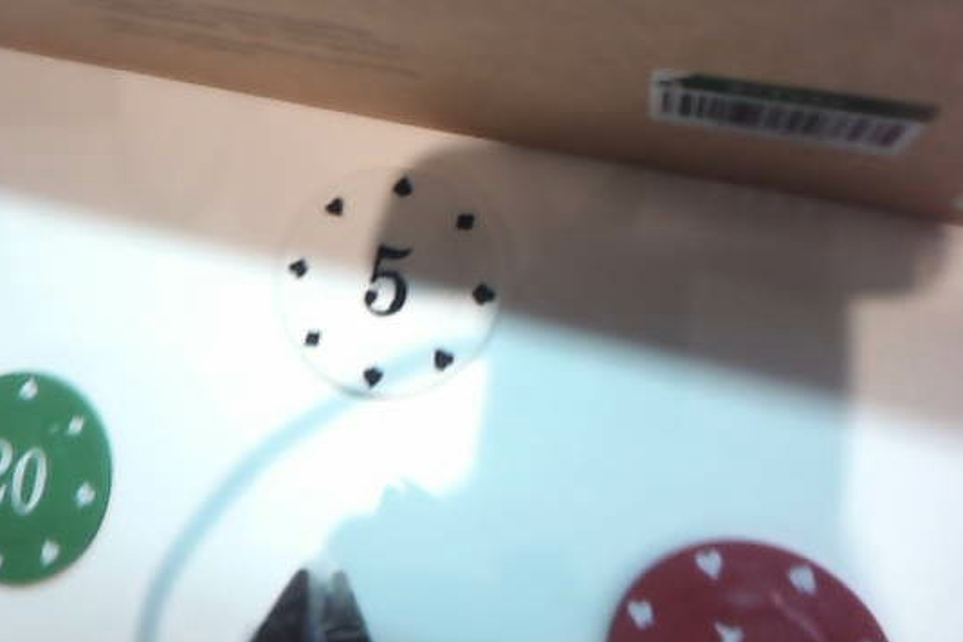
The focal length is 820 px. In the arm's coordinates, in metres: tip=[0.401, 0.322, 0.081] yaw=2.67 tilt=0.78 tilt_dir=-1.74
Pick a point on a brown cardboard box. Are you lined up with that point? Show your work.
Brown cardboard box: pixel (480, 22)
Going straight down, the gripper lands at: (411, 527)
Error right in the picture: about 0.022 m
Error up in the picture: about 0.061 m
Picture right, in the arm's axes = (cos(yaw), sin(yaw)) = (cos(2.67), sin(2.67)) = (-0.891, 0.454)
Picture up, in the arm's axes = (-sin(yaw), cos(yaw)) = (-0.454, -0.891)
Move = error right * picture right + error up * picture up = 0.022 * (-0.891, 0.454) + 0.061 * (-0.454, -0.891) = (-0.047, -0.044) m
New position = tip + move = (0.401, 0.322) + (-0.047, -0.044) = (0.354, 0.278) m
Length of the move = sqrt((-0.047)^2 + (-0.044)^2) = 0.064 m
Lined up (within 0.02 m)? 0.064 >= 0.02, so no
